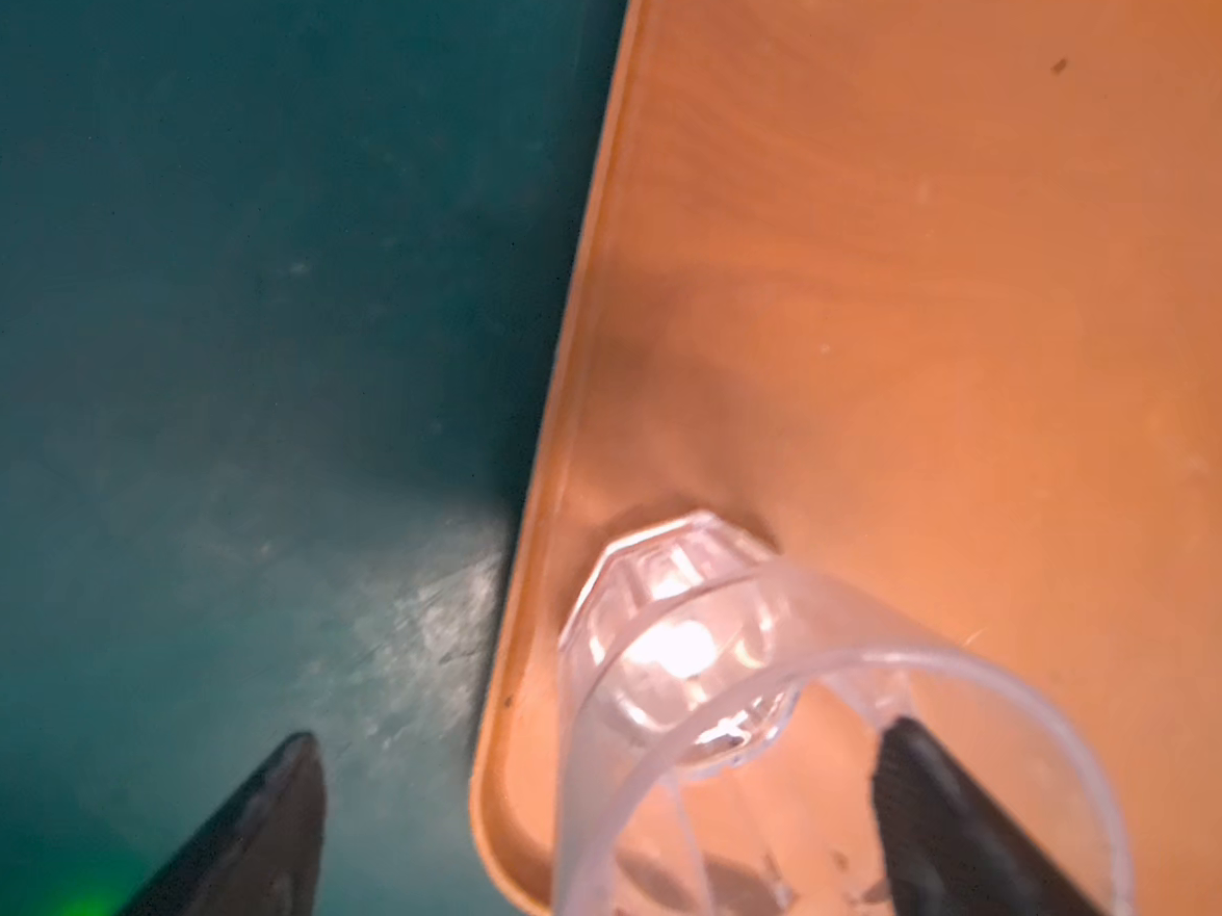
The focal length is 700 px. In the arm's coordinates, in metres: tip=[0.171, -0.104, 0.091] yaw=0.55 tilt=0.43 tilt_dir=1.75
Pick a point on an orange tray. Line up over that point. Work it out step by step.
Orange tray: at (1091, 265)
Spot straight below the gripper: (538, 565)
Offset right in the picture ≈ 0.148 m
Offset up in the picture ≈ 0.067 m
Picture right, in the arm's axes = (cos(yaw), sin(yaw)) = (cos(0.55), sin(0.55)) = (0.853, 0.523)
Picture up, in the arm's axes = (-sin(yaw), cos(yaw)) = (-0.523, 0.853)
Move = offset right * picture right + offset up * picture up = 0.148 * (0.853, 0.523) + 0.067 * (-0.523, 0.853) = (0.091, 0.135) m
Target = tip + move = (0.171, -0.104) + (0.091, 0.135) = (0.262, 0.031) m
Length of the move = sqrt(0.091^2 + 0.135^2) = 0.163 m
Lined up already (within 0.02 m)? 0.163 >= 0.02, so no
